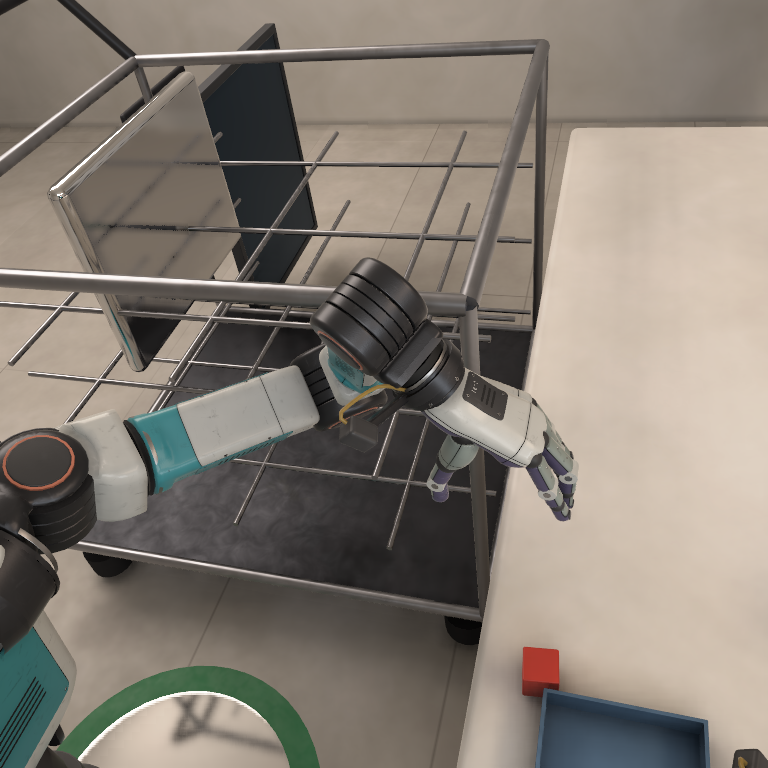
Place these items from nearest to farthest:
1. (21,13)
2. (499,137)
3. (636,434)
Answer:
(636,434), (499,137), (21,13)

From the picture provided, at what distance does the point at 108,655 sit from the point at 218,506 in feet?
1.415

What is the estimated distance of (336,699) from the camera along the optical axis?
161.0 centimetres

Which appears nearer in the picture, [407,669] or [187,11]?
[407,669]

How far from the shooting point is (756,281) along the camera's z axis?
46.34 inches

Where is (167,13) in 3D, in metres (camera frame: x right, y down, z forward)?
(-1.086, -1.859, 3.662)

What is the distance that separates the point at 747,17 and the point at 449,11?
4.119 feet

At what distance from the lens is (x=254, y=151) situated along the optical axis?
2.306 metres

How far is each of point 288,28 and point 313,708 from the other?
314.5 cm

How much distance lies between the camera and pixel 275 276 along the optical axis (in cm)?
253.7

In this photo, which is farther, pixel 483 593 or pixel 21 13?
pixel 21 13

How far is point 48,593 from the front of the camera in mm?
674

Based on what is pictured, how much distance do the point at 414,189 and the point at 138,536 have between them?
2030 mm

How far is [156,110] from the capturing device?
1485 mm

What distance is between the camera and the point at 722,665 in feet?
2.432

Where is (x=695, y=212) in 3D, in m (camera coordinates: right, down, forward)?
(0.573, -0.316, 1.343)

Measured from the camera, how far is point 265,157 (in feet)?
7.817

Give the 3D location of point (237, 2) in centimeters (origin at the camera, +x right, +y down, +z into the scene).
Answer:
(-70.9, -184.7, 353.3)

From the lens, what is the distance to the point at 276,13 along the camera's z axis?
3521 mm

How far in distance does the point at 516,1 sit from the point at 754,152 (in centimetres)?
212.9

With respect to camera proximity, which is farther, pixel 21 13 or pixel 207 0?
pixel 21 13

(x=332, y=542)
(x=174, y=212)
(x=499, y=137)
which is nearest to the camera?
(x=174, y=212)

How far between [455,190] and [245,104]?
3.961 feet
